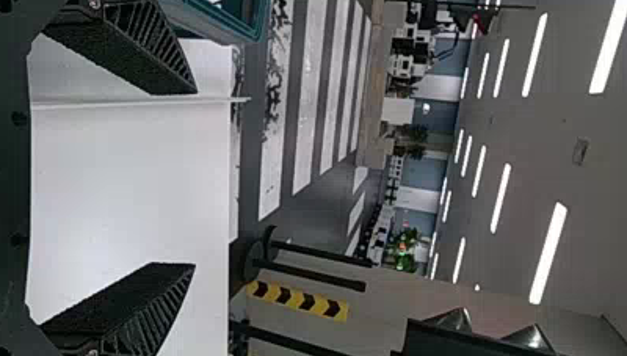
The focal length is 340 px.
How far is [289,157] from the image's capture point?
10.087 feet

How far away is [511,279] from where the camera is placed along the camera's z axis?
4699mm

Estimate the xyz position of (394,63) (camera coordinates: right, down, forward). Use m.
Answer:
(2.028, -2.878, 8.509)

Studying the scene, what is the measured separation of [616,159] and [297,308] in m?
2.880

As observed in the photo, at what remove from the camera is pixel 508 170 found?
5.717 metres

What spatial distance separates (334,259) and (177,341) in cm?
231.9

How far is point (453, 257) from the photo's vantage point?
9102 mm

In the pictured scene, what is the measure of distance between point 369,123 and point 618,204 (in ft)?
15.066

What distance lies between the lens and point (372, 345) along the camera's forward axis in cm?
238.2

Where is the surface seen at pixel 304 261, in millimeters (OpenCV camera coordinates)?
(-79, 771, 3151)

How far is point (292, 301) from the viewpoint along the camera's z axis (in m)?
2.521

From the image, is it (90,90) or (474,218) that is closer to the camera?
(90,90)

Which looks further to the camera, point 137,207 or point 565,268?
point 565,268

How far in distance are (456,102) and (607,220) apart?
11.329m

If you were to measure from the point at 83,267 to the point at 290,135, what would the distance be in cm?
269.0

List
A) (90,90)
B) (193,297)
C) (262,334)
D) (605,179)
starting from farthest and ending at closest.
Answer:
(605,179) > (262,334) > (193,297) > (90,90)

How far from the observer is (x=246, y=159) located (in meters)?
2.288

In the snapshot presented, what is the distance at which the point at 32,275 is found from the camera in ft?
1.019

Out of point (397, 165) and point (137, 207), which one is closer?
point (137, 207)

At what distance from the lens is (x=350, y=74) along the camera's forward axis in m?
4.924

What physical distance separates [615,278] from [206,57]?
3328mm

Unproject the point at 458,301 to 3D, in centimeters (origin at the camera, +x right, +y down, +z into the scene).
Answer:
(114.6, 98.0, 266.3)

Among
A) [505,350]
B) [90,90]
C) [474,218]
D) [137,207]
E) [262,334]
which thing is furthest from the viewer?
[474,218]
